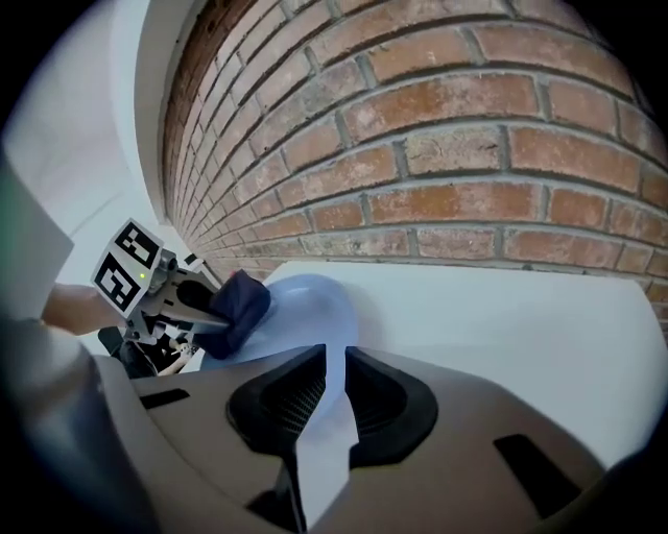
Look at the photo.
Q1. Is the cloth @ (238, 304) further away from the camera than the surface at (353, 276)?
A1. No

Q2. Which is nearer to us in this shot, the surface at (257, 218) or the surface at (448, 299)? Tell me briefly.
A2. I'd say the surface at (448, 299).

Q3. The cloth @ (238, 304) is how far from the surface at (353, 276)? No need to be exact. Tell me briefly.
A3. They're about 192 millimetres apart.

Q4. Tell me the distance from the viewpoint to the surface at (335, 261). No need to be exact. Tell me briefly.
A4. The surface at (335, 261) sits about 339 millimetres away.

Q5. Measured from the camera, is the surface at (450, 173) farther than the surface at (356, 179)?
A5. No

Q6. How far does the camera sit from the surface at (211, 280)? No need to be exact. Tell me briefly.
A6. It's about 1403 millimetres away.

